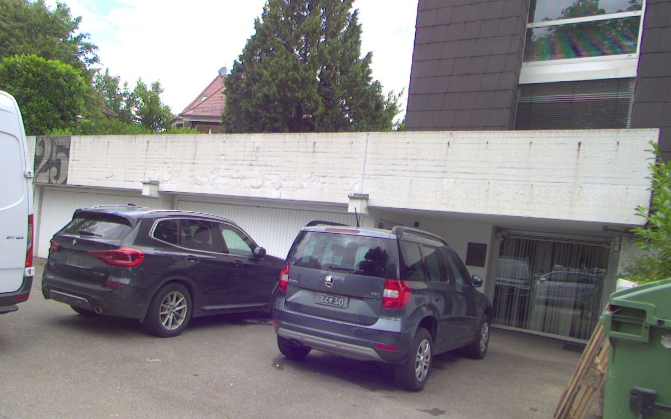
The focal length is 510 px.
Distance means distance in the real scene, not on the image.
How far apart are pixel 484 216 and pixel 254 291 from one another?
400 cm

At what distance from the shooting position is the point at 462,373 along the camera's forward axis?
648 centimetres

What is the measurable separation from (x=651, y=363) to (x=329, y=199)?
733cm

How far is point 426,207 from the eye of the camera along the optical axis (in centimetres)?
899

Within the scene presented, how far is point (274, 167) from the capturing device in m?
10.4

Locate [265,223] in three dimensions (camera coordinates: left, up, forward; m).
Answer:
(1.56, -0.30, 11.13)

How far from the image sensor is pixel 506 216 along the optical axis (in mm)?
8423

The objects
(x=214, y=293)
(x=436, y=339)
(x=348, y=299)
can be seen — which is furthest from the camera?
(x=214, y=293)

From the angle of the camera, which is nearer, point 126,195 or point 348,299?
point 348,299

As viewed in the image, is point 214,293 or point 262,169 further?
point 262,169

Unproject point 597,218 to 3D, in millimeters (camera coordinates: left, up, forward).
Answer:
(-3843, -151, 7879)

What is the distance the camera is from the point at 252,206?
1131 centimetres

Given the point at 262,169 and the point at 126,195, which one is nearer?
the point at 262,169

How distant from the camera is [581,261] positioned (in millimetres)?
10514

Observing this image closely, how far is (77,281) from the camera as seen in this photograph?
607cm

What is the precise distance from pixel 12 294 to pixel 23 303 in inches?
6.4

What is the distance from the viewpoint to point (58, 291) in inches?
237

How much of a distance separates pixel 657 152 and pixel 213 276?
5.26 metres

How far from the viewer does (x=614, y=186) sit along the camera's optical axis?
7821mm

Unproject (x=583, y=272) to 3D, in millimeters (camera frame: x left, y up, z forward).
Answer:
(-4926, -1248, 10523)

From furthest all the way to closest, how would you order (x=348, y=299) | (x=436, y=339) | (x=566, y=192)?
(x=566, y=192) → (x=436, y=339) → (x=348, y=299)

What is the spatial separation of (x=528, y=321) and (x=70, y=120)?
14.1m

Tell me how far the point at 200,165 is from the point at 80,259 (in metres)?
5.50
